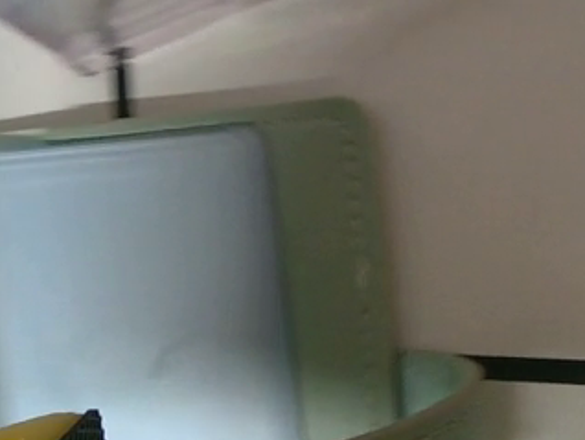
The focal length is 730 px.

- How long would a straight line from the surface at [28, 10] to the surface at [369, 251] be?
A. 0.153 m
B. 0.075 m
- B
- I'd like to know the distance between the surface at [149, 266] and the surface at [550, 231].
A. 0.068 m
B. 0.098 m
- A
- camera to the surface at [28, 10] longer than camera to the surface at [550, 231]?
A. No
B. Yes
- B
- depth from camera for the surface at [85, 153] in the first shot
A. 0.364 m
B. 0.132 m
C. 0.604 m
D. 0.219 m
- B
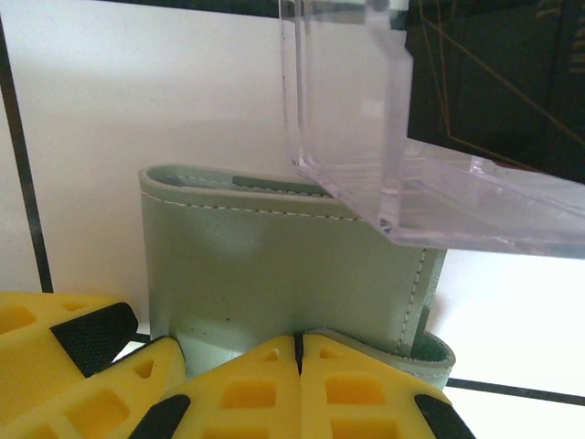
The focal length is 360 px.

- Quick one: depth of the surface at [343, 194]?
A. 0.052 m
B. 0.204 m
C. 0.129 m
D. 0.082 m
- D
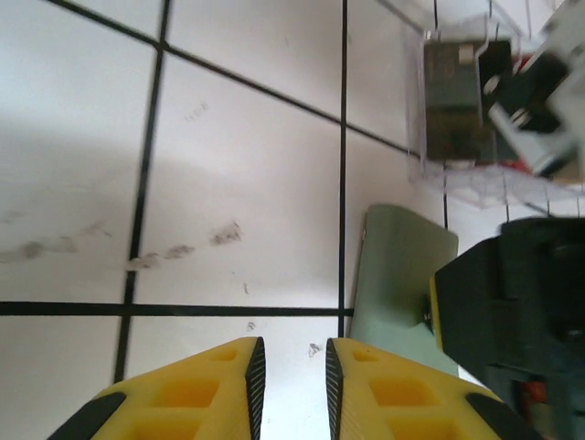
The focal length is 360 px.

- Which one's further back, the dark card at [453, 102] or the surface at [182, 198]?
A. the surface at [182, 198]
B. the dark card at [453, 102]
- B
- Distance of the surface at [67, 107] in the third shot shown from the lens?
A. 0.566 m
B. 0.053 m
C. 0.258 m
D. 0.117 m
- D
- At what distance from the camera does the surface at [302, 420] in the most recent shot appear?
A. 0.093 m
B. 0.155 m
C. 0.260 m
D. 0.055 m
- B
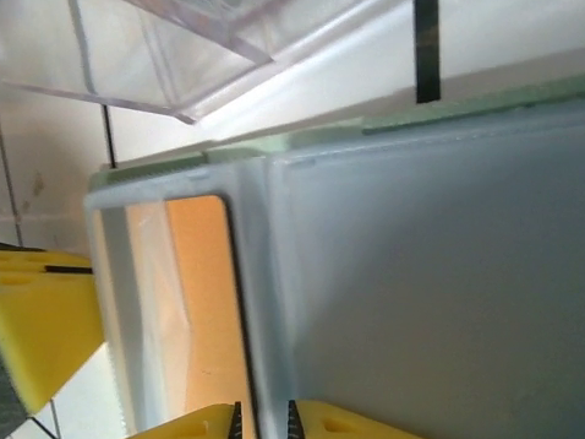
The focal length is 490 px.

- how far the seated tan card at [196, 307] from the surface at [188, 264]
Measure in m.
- 0.010 m.
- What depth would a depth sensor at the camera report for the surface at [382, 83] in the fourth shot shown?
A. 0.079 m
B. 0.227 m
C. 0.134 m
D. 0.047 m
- A
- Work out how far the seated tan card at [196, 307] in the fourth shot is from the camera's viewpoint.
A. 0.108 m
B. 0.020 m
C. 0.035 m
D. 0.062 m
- A
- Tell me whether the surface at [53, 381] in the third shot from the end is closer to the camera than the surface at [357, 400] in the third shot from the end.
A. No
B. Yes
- A
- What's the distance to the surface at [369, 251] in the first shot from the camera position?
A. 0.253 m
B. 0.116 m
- B
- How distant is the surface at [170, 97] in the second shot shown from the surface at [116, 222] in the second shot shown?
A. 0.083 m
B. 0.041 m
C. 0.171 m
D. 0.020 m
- B
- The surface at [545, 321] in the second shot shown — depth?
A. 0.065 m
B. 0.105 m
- B
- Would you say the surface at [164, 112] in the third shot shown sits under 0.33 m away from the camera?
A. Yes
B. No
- A
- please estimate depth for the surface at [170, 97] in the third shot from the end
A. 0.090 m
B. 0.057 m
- A
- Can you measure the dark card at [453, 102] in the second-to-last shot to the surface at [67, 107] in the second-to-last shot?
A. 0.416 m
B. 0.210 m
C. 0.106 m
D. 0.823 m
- B
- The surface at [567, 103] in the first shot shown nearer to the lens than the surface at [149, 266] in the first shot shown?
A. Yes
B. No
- A
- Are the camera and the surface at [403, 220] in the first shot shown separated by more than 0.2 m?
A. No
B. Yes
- A
